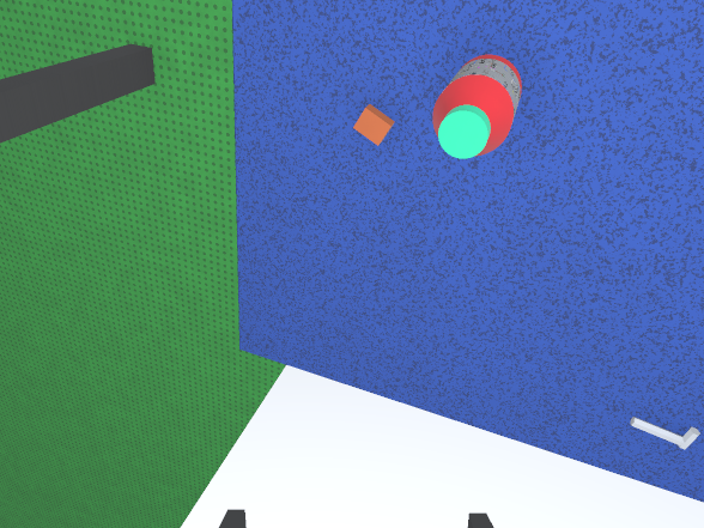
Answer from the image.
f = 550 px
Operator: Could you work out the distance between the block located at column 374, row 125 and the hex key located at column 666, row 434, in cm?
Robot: approx. 40 centimeters
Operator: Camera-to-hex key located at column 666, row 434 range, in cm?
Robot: approx. 52 centimeters
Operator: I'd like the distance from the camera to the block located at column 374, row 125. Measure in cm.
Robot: approx. 46 centimeters
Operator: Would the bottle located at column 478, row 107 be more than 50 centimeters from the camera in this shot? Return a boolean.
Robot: false
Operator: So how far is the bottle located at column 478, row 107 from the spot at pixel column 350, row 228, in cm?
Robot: approx. 22 centimeters
